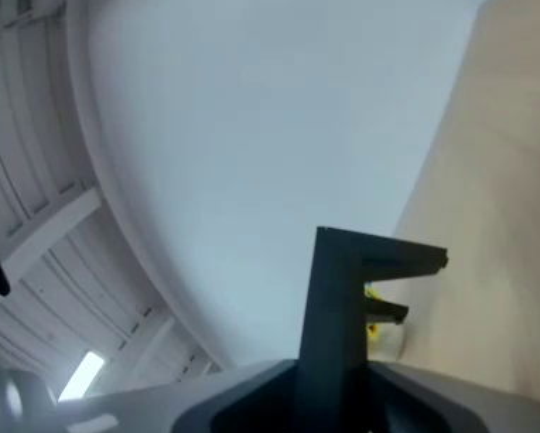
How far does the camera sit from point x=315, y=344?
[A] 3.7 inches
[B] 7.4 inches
[A]
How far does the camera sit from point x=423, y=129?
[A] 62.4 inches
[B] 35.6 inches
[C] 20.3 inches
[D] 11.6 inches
[C]
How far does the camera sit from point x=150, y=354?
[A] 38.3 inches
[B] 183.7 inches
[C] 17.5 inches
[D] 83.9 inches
[D]
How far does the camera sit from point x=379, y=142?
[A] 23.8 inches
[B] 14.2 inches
[A]
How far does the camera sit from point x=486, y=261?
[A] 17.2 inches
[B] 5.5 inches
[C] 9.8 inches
[B]
